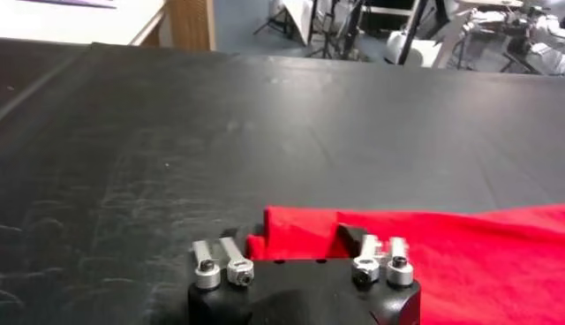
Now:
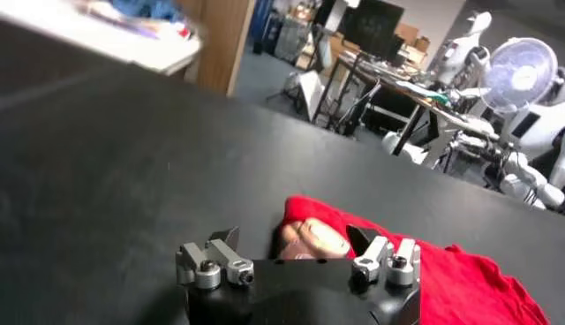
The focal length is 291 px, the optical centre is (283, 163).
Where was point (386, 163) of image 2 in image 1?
[401, 78]
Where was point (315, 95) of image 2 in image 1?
[304, 14]
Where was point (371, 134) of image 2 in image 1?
[373, 40]
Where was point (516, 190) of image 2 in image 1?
[545, 59]
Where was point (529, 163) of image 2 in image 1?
[560, 25]
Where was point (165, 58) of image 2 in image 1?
[128, 26]
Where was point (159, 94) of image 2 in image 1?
[132, 76]
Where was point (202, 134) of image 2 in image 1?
[192, 110]
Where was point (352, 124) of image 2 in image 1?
[351, 35]
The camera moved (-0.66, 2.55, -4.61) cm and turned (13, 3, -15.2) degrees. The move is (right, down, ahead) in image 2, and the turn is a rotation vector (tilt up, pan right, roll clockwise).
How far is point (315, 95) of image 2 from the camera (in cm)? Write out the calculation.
Match in image 1: (304, 14)
Lens distortion: small
With the camera's turn undone = (304, 14) rotated by (-13, -3, 15.2) degrees = (315, 97)
Parallax in y = 97 − 95 = 2 px, too small to triangulate
Estimated depth ≈ 327.0 cm
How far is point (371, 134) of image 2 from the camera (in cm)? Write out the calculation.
Match in image 1: (373, 40)
Lens distortion: small
With the camera's turn undone = (373, 40) rotated by (-13, -3, 15.2) degrees = (371, 136)
Parallax in y = 136 − 134 = 2 px, too small to triangulate
Estimated depth ≈ 364.2 cm
